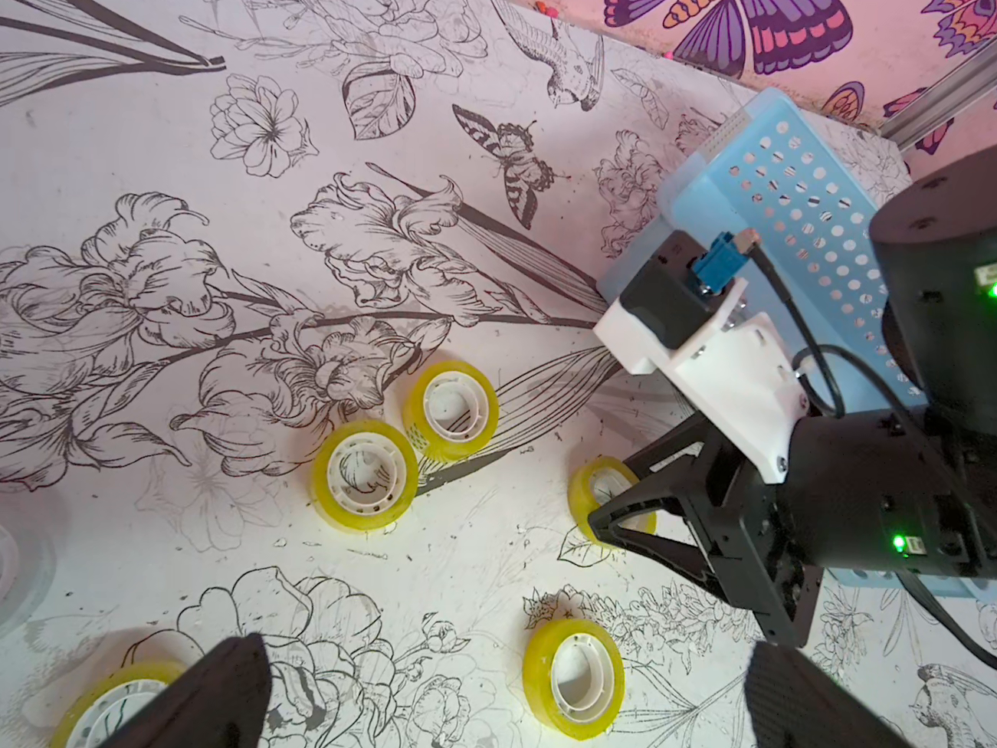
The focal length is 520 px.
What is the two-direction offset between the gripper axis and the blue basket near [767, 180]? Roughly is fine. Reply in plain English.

To line the gripper up with the blue basket near [767, 180] in its own frame, it should move 20 centimeters right and 4 centimeters up.

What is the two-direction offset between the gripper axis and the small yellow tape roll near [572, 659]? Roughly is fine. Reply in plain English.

Aligning the claw with the small yellow tape roll near [572, 659] in the gripper frame takes 3 centimeters right and 15 centimeters down.

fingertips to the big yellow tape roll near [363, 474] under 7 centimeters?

no

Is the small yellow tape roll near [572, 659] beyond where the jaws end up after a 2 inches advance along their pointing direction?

yes

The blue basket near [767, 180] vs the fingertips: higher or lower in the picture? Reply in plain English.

In the picture, the blue basket near [767, 180] appears higher than the fingertips.

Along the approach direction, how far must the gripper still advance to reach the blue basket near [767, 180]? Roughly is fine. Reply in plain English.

Depth-wise, along the approach, the blue basket near [767, 180] lies in front of the fingers by 35 centimeters.

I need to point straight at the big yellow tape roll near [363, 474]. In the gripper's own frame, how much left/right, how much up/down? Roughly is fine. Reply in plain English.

To center the big yellow tape roll near [363, 474] on the tool axis, the gripper moves 7 centimeters left and 7 centimeters down.

